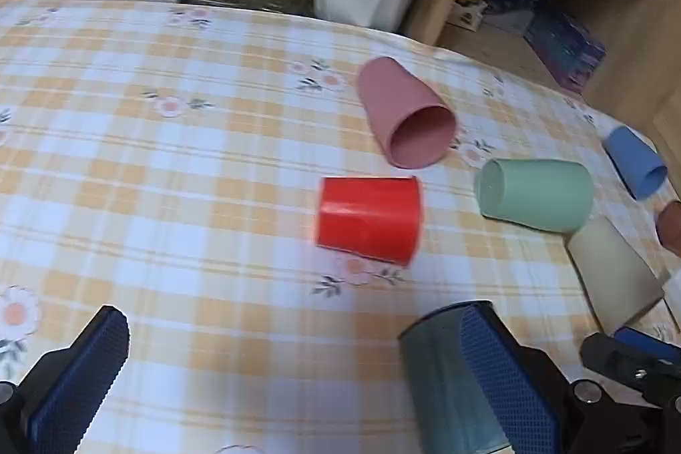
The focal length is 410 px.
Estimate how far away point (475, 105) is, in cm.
48.0
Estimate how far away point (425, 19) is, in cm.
50.7
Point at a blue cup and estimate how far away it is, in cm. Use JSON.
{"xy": [633, 161], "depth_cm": 43.8}
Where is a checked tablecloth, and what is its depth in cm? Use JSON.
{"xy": [95, 173], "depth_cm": 30.0}
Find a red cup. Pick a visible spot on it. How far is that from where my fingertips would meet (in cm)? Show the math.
Where the fingertips would meet: at (291, 295), depth: about 13.1 cm
Red cup: at (369, 218), depth: about 26.3 cm
Forward = object depth - fingertip depth = 26.3 - 13.1 = 13.2 cm
Right of the fingertips: about 5.1 cm
Down from the fingertips: about -1.5 cm
Total distance = sqrt(forward^2 + right^2 + down^2) = sqrt(13.2^2 + 5.1^2 + (-1.5)^2) = 14.2 cm
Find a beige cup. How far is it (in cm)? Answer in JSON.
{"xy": [615, 272], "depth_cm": 27.6}
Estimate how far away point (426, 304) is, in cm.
28.4
